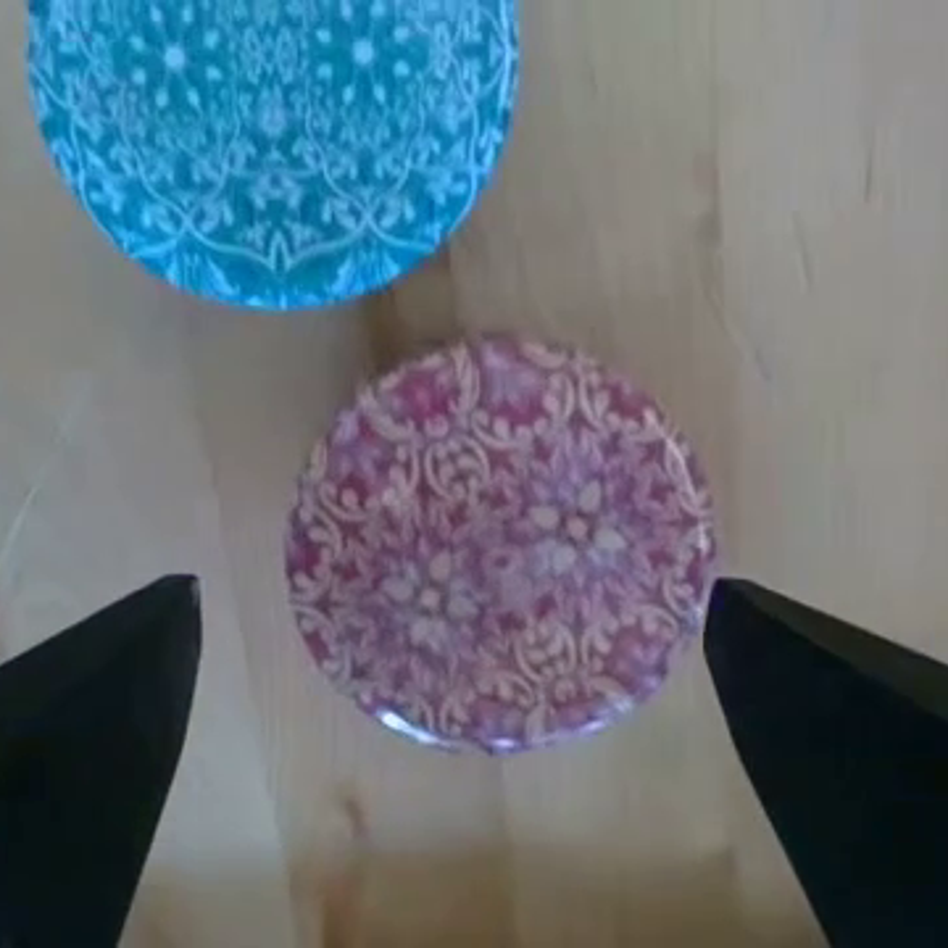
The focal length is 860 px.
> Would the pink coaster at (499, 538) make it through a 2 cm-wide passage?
no
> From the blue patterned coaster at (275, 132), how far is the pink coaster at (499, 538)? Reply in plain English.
That's roughly 5.9 cm.
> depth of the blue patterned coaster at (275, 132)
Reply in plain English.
Around 10.3 cm.
